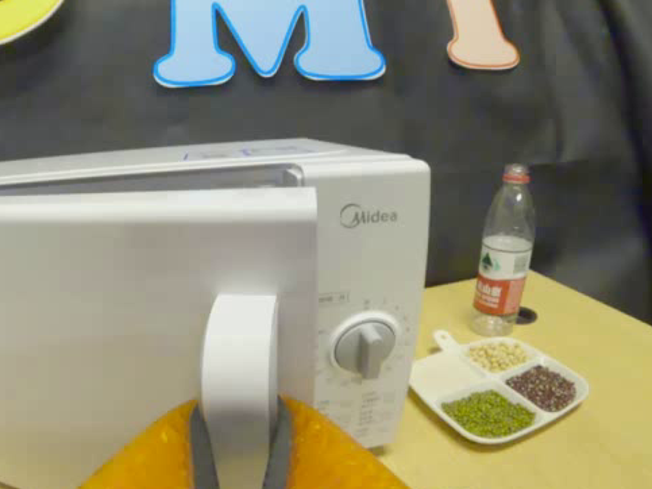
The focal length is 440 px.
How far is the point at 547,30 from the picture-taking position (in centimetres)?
74.2

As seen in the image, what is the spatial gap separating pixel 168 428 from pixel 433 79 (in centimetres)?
71.5

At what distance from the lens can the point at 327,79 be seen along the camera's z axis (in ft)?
2.038

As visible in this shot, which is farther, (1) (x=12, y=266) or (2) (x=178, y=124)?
(2) (x=178, y=124)

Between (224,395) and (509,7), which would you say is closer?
(224,395)

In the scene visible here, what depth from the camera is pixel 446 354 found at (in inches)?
18.82

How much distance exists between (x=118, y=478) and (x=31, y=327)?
105mm

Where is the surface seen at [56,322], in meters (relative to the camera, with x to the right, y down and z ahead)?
(-0.112, 0.041, 0.155)

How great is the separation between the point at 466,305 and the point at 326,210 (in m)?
0.462

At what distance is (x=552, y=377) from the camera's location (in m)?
0.413

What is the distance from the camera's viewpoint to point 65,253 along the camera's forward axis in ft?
0.479

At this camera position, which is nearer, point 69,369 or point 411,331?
point 69,369

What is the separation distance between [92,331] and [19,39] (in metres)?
0.576

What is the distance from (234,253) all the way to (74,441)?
0.164 metres

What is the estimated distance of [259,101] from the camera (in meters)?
0.597

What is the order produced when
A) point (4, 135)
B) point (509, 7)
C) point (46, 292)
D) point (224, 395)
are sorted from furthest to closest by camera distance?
point (509, 7), point (4, 135), point (46, 292), point (224, 395)

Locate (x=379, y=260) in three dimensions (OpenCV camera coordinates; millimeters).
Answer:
(33, 11, 257)

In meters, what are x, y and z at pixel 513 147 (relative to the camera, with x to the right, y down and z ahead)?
(0.361, -0.191, 0.742)

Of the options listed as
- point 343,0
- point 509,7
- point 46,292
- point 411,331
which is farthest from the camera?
point 509,7

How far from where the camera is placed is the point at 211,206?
146mm

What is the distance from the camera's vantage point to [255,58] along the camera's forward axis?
0.579 m

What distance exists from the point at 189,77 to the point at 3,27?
12.15 inches

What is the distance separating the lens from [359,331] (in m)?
0.270
